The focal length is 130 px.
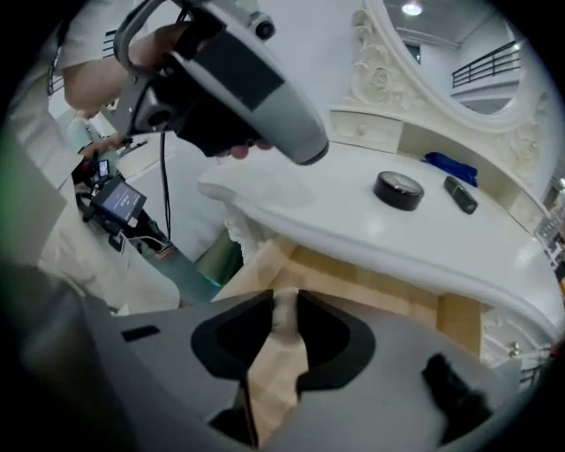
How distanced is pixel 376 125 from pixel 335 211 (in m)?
0.285

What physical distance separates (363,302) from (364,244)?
0.481 ft

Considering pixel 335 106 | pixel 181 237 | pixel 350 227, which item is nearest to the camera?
pixel 350 227

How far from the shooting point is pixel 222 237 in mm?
979

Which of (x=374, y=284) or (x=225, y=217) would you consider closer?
(x=374, y=284)

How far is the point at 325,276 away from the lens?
203 millimetres

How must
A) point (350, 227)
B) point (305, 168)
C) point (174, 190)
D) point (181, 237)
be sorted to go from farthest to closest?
1. point (181, 237)
2. point (174, 190)
3. point (305, 168)
4. point (350, 227)

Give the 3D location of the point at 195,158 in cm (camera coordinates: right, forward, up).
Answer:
(-61.2, 74.9, 46.0)

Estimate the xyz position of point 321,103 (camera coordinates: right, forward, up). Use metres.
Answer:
(0.118, 0.336, 0.399)

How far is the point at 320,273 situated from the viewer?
0.686 ft

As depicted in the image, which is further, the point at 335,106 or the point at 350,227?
the point at 335,106

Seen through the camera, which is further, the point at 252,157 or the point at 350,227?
the point at 252,157

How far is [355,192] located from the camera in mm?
124

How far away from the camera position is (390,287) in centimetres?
17.2

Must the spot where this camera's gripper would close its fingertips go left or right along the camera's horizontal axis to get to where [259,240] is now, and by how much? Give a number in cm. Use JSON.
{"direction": "left", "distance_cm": 4.5}

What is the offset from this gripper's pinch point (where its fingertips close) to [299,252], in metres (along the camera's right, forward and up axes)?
(0.033, 0.131, 0.004)

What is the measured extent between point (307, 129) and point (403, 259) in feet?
0.320

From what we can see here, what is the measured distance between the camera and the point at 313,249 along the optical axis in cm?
10.3

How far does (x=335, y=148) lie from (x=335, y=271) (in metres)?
0.249

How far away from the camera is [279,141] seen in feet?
0.178

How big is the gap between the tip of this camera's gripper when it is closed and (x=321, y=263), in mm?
133

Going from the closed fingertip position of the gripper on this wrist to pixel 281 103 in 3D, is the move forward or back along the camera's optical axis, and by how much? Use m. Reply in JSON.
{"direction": "back", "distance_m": 0.064}

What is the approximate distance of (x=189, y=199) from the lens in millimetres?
826

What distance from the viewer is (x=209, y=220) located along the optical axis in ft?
3.254

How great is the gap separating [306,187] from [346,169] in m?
0.081

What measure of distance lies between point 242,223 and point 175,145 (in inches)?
35.42

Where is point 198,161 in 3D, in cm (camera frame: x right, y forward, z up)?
(-60.0, 76.7, 44.6)
